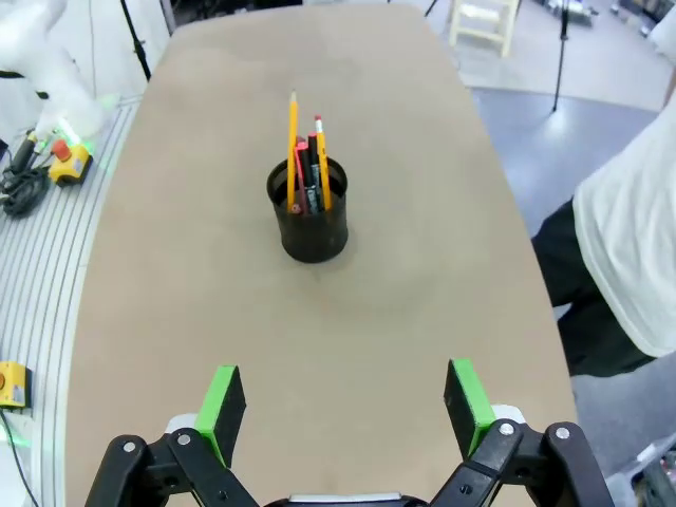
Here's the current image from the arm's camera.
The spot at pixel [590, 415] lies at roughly 46.2 inches from the camera.
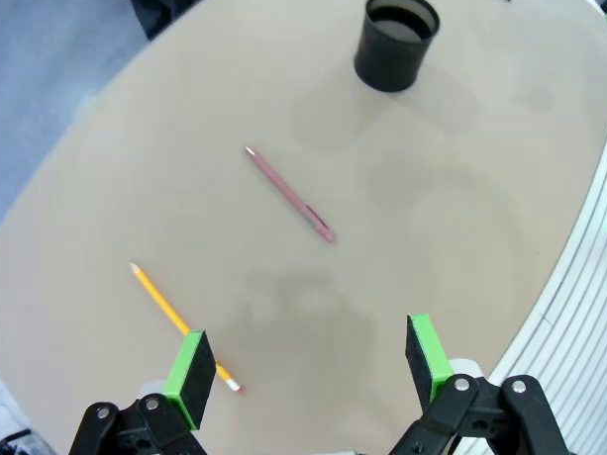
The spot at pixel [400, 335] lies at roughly 14.1 inches from the camera.
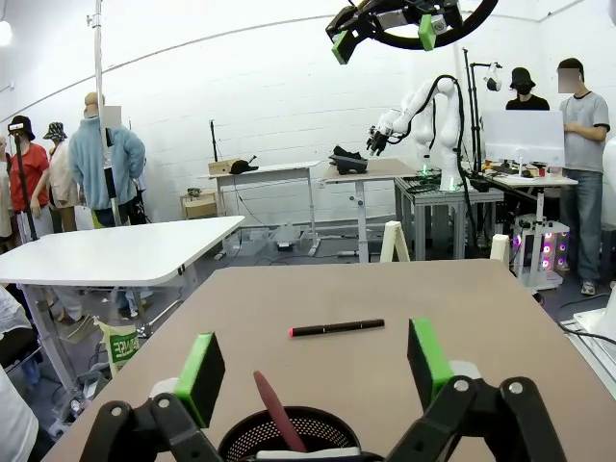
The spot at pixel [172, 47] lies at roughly 150.5 inches from the camera.
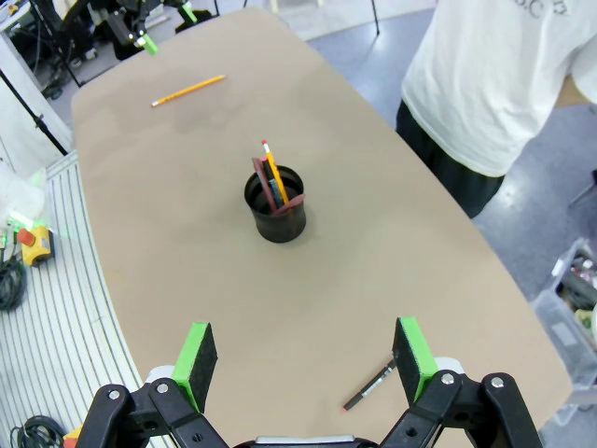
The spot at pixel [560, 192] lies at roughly 61.7 inches from the camera.
